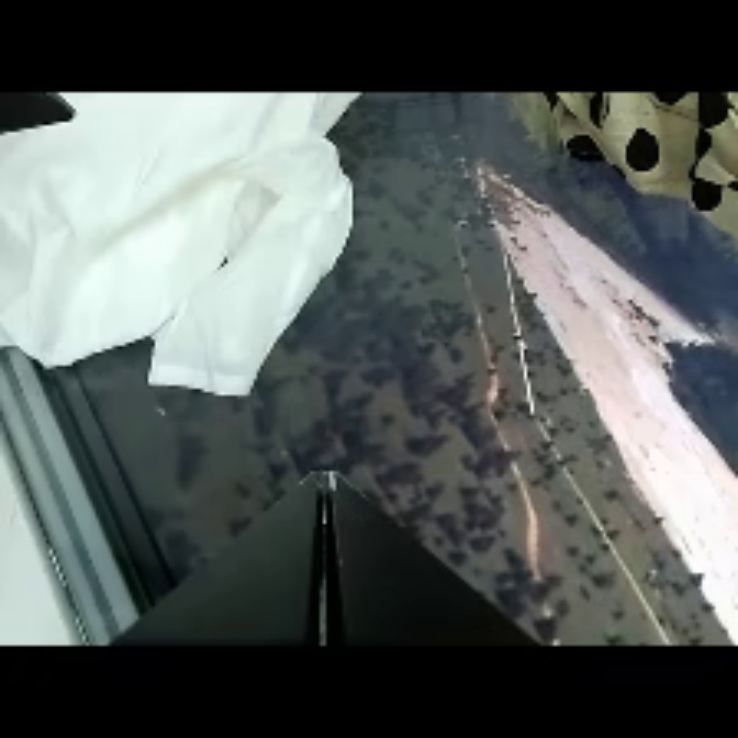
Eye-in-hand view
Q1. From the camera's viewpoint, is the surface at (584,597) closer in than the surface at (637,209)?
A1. yes

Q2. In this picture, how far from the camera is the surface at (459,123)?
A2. About 59.3 cm.

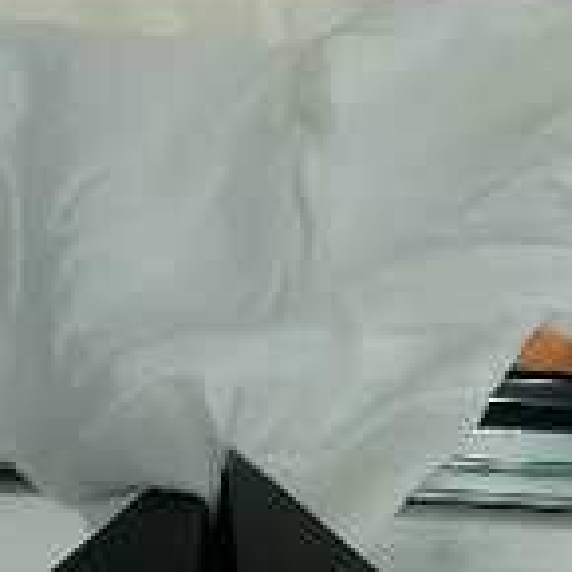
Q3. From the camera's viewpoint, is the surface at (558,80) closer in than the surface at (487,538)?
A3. yes

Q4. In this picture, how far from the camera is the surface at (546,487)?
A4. About 43.0 cm.

